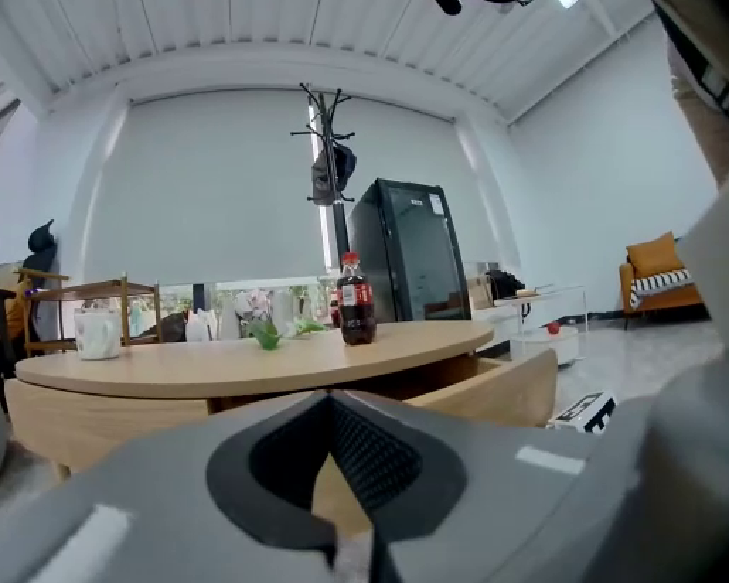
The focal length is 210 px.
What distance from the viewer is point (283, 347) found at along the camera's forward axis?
1.264ft

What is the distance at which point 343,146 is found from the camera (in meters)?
0.933

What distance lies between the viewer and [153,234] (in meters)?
0.953

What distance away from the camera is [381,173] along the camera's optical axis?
64.34 inches

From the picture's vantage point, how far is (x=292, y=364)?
24.6cm

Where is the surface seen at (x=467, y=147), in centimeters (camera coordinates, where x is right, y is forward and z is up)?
(125.0, 214.3, 164.7)

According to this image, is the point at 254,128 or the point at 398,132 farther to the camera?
the point at 398,132

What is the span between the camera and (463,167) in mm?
2084

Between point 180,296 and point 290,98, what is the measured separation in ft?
6.303

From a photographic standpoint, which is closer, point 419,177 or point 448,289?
point 448,289

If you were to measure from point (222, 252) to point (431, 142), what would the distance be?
7.307 feet

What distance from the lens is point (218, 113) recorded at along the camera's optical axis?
1192 millimetres

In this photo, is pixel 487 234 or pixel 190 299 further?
pixel 487 234

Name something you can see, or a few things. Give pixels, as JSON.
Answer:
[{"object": "table", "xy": [235, 360]}, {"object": "drawer", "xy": [490, 391]}]

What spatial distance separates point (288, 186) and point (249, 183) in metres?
0.270

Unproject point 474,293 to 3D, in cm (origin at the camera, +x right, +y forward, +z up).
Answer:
(89.4, 167.2, -1.8)

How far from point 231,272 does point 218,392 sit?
3.896 ft

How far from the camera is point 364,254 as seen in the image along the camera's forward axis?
3.452 ft
